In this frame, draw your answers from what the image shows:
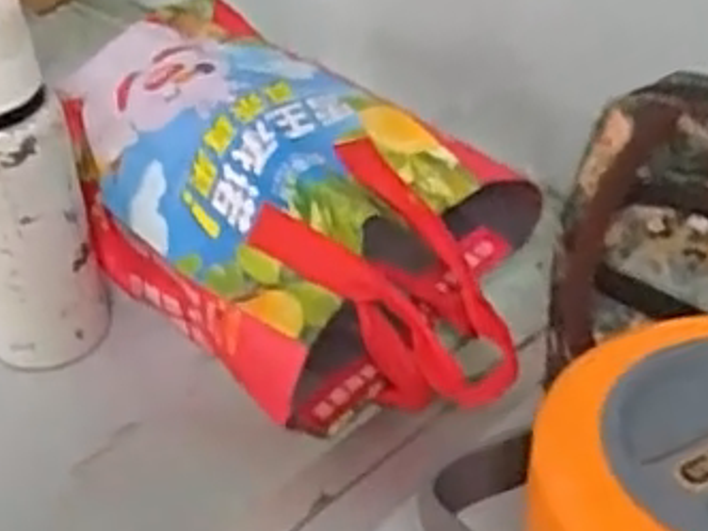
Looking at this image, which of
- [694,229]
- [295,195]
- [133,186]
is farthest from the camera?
[133,186]

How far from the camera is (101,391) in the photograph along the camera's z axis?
70.3 centimetres

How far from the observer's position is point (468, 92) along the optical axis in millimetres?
803

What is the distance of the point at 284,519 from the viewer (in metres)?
0.61

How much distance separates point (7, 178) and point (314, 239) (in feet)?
0.55

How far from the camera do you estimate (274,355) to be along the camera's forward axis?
0.62 m

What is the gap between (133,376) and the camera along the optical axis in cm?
71.1

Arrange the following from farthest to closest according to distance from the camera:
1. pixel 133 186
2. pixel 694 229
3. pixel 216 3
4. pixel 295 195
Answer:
pixel 216 3 → pixel 133 186 → pixel 295 195 → pixel 694 229

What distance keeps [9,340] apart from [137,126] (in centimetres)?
15.1

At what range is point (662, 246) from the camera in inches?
21.59

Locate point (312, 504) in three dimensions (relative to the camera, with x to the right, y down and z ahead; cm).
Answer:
(-2.2, 12.6, 62.1)

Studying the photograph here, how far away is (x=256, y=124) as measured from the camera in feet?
2.08

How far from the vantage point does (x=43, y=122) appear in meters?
0.62

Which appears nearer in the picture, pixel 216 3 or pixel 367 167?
pixel 367 167

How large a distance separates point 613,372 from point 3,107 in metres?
0.36

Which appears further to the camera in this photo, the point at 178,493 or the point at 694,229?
the point at 178,493

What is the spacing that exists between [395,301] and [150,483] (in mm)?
177

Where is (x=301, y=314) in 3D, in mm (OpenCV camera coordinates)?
(-27, 25, 616)

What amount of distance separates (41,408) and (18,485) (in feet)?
0.19

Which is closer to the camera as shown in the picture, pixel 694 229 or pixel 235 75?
pixel 694 229

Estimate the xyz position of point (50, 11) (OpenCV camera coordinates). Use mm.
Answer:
(-277, -232, 1070)

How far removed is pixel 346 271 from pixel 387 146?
0.08 meters

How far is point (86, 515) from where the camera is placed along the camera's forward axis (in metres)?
0.64
